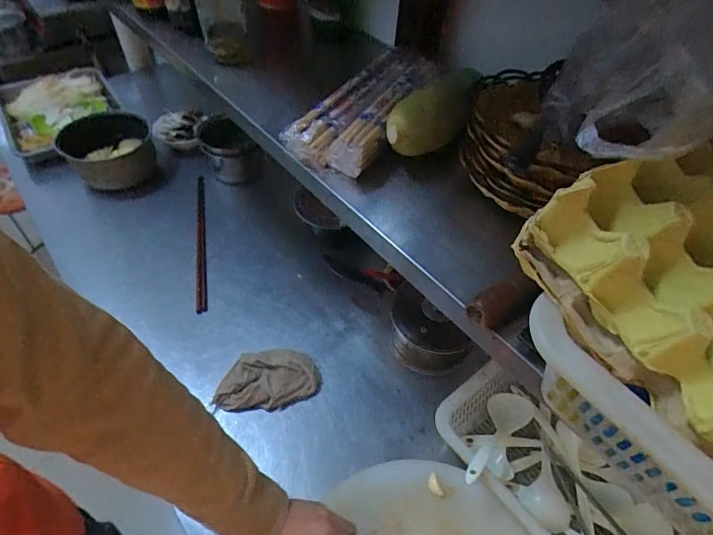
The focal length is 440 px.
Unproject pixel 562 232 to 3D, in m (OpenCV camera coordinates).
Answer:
(0.125, -0.021, 0.267)

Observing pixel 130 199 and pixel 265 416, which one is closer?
pixel 265 416

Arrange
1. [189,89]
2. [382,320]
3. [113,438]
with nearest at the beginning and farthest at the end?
1. [113,438]
2. [382,320]
3. [189,89]

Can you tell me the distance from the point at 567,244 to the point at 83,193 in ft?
3.496

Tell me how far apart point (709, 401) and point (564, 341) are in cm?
7.4

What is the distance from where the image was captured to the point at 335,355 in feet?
2.632

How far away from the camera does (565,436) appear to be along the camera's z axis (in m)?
0.695

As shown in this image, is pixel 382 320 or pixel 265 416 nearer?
pixel 265 416

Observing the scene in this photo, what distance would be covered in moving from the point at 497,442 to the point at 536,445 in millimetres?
64

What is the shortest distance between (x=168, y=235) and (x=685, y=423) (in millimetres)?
955

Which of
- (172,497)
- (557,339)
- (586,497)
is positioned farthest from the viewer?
(586,497)

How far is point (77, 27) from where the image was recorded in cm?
131.8

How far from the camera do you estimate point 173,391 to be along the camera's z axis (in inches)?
16.67

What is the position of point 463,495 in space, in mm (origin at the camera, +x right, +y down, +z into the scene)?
(146, 314, 603)

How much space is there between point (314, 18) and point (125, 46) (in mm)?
934

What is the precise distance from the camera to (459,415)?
68.1 centimetres

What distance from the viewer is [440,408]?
64.5 cm

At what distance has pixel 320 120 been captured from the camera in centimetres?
45.9

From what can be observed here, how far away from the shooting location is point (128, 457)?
409 millimetres

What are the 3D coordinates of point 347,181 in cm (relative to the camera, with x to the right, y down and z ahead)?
(-1.0, -9.9, 50.6)

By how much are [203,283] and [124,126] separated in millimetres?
467

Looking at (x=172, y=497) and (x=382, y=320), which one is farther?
(x=382, y=320)

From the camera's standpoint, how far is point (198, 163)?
104.8 centimetres
